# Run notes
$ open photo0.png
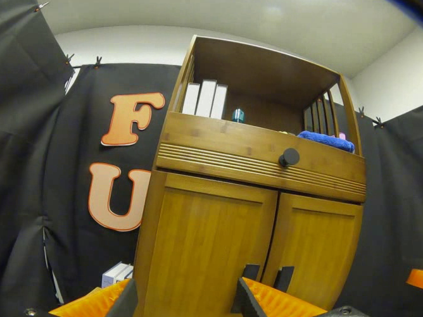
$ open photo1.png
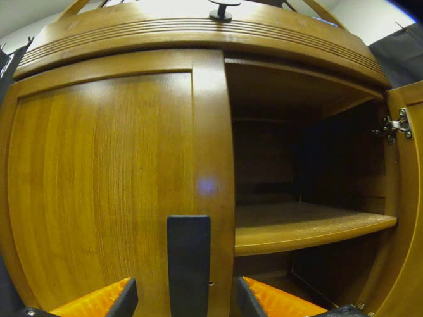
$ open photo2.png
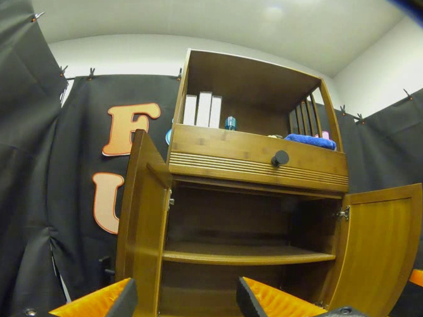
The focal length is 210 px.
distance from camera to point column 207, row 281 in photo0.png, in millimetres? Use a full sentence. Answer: Measured from the camera, point column 207, row 281 in photo0.png is 353 mm away.
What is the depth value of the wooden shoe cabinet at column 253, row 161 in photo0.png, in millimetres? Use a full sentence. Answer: Along the camera's viewing axis, the wooden shoe cabinet at column 253, row 161 in photo0.png is 434 mm out.
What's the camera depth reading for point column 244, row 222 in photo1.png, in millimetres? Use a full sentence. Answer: In camera coordinates, point column 244, row 222 in photo1.png has a depth of 281 mm.
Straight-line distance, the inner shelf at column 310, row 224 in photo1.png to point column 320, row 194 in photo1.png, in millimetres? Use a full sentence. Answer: From the inner shelf at column 310, row 224 in photo1.png to point column 320, row 194 in photo1.png it is 218 mm.
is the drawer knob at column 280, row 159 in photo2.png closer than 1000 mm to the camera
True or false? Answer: True.
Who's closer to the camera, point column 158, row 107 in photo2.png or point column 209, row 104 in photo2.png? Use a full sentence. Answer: Out of point column 158, row 107 in photo2.png and point column 209, row 104 in photo2.png, closest to the camera is point column 209, row 104 in photo2.png.
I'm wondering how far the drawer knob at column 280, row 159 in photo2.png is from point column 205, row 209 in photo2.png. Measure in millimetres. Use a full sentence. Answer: The 3D distance between point column 205, row 209 in photo2.png and the drawer knob at column 280, row 159 in photo2.png comes to 405 mm.
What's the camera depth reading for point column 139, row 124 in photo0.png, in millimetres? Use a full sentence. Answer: Point column 139, row 124 in photo0.png appears at a camera distance of 848 mm.
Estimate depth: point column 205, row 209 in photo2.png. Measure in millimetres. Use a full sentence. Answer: In camera coordinates, point column 205, row 209 in photo2.png has a depth of 765 mm.
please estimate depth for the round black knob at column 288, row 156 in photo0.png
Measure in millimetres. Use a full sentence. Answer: The camera sees the round black knob at column 288, row 156 in photo0.png at a depth of 406 mm.
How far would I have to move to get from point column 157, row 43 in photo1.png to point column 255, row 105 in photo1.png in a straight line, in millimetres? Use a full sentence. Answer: Measured point to point, point column 157, row 43 in photo1.png and point column 255, row 105 in photo1.png are 248 mm apart.
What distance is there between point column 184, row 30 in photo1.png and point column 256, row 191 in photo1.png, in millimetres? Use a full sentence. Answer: Between point column 184, row 30 in photo1.png and point column 256, row 191 in photo1.png, the distance is 438 mm.
